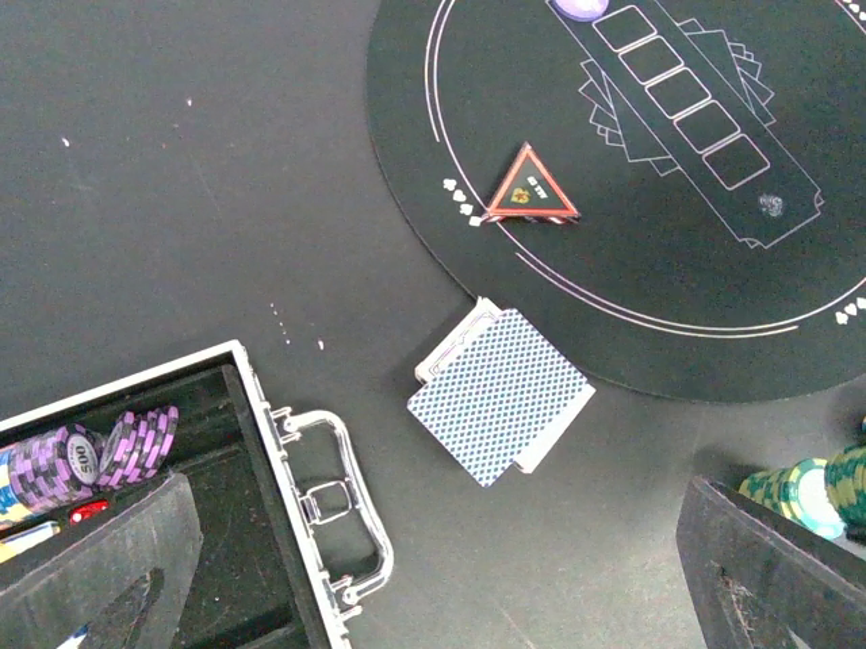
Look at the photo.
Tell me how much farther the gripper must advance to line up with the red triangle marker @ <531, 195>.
0.296 meters

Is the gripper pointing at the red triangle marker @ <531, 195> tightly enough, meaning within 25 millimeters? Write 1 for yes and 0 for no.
0

